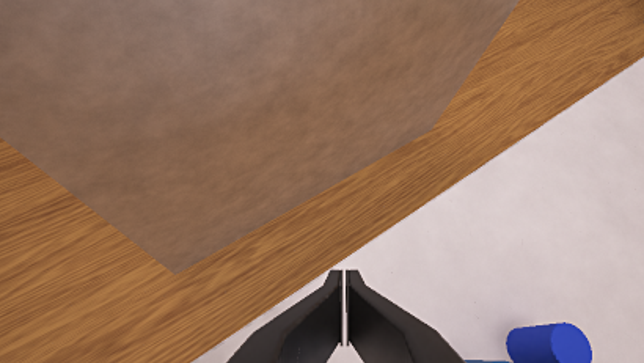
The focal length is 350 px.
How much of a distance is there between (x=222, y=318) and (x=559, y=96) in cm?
181.0

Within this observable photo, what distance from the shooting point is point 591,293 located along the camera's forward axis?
300 mm

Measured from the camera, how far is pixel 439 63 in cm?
96.8

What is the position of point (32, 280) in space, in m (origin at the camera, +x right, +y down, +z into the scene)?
(-0.844, 0.285, 1.116)

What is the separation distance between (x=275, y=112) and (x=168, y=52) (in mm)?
274

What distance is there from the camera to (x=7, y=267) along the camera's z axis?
1.124 m

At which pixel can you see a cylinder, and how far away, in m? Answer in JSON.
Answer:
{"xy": [550, 348], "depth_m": 0.227}

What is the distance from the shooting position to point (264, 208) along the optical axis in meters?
1.124

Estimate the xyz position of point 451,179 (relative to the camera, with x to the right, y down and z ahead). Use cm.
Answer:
(53.3, -1.1, 141.3)

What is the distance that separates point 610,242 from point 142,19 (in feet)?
1.766

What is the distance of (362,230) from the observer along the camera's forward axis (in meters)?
1.284

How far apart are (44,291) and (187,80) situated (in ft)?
3.174

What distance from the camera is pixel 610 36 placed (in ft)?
6.388

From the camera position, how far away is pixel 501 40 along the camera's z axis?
1821 millimetres

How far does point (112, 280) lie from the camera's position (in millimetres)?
1136
